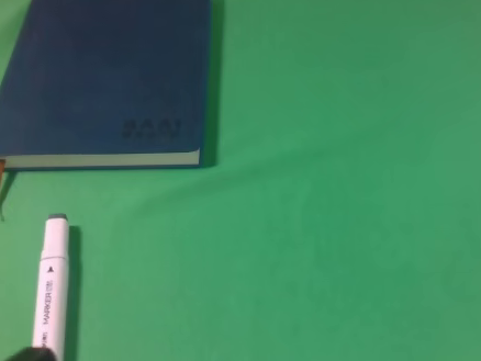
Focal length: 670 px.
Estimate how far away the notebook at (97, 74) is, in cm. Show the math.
True size ≈ 15.7 cm
Opposite edges: (3, 76), (206, 73)
Apparent size = sqrt((206 - 3)^2 + (76 - 73)^2) = 203 px
Distance = focal length * true size / apparent size = 670 * 15.7 / 203 = 51.8 cm
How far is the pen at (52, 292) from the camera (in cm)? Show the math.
True size ≈ 1.6 cm
Opposite edges: (38, 292), (66, 293)
Apparent size = sqrt((66 - 38)^2 + (293 - 292)^2) = 28 px
Distance = focal length * true size / apparent size = 670 * 1.6 / 28 = 38.3 cm
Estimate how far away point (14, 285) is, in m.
0.419
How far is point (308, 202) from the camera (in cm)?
46.7
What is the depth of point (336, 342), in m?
0.397
